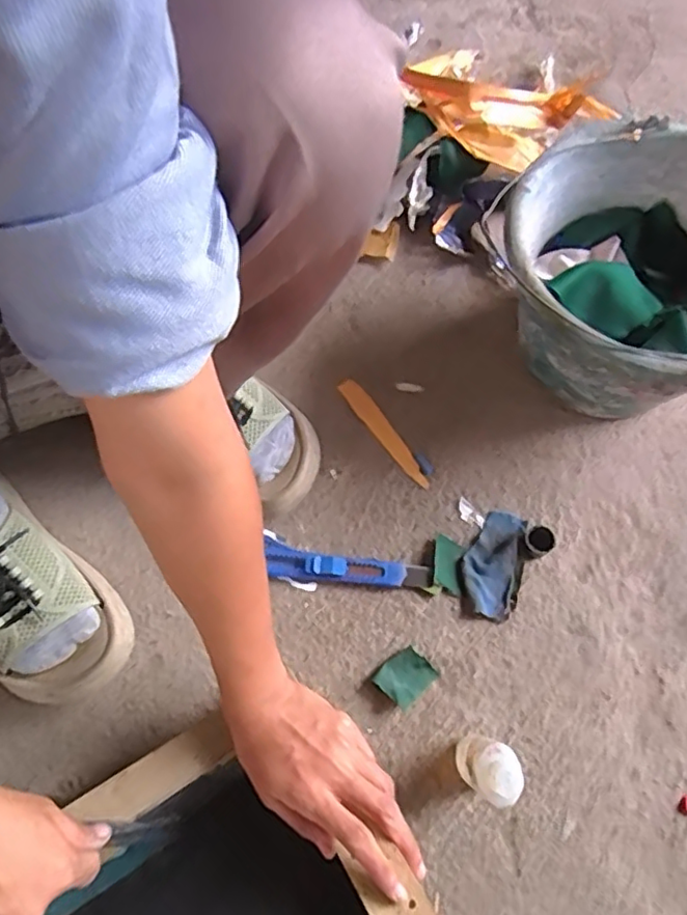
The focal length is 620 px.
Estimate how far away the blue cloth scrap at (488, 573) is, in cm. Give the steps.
Endpoints: (505, 512), (481, 617)
True size ≈ 9.3 cm
Size in the image = sqrt((505 - 481)^2 + (617 - 512)^2) = 108 px
Distance = focal length * true size / size in the image = 620 * 9.3 / 108 = 53.4 cm
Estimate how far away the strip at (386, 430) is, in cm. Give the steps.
Endpoints: (343, 381), (428, 488)
True size ≈ 12.7 cm
Size in the image = sqrt((428 - 343)^2 + (488 - 381)^2) = 137 px
Distance = focal length * true size / size in the image = 620 * 12.7 / 137 = 57.5 cm
